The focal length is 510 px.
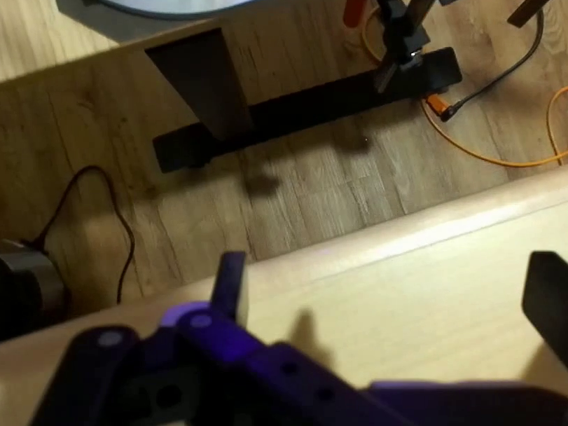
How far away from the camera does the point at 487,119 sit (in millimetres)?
1164

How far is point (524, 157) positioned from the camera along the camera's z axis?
1157 millimetres

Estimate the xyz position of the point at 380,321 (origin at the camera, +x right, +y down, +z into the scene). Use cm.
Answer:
(7.1, 8.0, 37.4)

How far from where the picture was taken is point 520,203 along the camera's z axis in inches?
15.06

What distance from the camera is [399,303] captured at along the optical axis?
37.4 centimetres

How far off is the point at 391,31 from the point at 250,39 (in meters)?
0.779

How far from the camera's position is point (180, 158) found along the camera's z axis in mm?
1090

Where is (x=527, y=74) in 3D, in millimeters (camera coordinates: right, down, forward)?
(556, -316, 1169)

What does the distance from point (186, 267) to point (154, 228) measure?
0.371ft

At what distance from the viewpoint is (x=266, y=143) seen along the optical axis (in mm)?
1163

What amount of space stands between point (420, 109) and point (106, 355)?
3.754 feet

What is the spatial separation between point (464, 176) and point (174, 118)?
66.7 centimetres

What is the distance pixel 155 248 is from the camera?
115.3 centimetres

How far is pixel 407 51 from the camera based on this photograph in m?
0.441

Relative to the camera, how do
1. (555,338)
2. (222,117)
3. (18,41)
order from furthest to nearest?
(222,117) → (18,41) → (555,338)

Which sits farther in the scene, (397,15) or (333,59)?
(333,59)

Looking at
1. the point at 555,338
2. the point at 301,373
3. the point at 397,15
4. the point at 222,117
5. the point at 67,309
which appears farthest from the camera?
the point at 67,309

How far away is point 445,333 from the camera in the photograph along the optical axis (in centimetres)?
37.2

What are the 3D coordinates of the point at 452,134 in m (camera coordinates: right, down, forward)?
(0.383, -0.179, 1.163)

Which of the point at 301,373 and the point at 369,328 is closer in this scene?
the point at 301,373

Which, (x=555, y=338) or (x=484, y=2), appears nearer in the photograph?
(x=555, y=338)

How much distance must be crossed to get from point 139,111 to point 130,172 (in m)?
0.141

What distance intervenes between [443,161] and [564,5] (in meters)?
0.459
